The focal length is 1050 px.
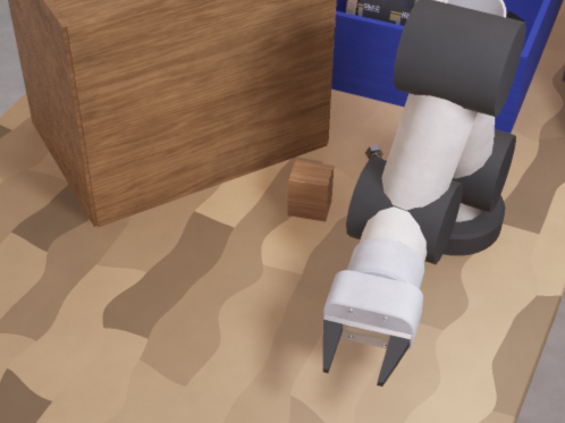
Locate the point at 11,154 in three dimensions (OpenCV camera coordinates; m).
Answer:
(-0.347, -0.073, 1.331)

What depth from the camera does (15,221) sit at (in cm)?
124.3

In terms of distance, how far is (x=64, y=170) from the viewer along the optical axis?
129.0cm

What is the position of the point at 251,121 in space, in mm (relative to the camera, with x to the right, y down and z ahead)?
(-37, -107, 1255)

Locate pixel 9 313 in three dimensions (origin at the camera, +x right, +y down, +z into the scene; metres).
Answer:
(-0.300, 0.112, 1.140)

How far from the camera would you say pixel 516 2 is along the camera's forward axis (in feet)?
5.21

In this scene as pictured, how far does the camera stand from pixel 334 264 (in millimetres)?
1199

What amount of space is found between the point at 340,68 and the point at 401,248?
43.6 cm

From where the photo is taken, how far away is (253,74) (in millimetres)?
1208

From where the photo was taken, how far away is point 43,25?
1117mm

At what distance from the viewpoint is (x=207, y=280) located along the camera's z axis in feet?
3.87

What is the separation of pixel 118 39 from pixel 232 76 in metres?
0.16

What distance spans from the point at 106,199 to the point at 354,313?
0.36 m

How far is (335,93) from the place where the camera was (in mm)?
1430

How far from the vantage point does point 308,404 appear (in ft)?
3.48
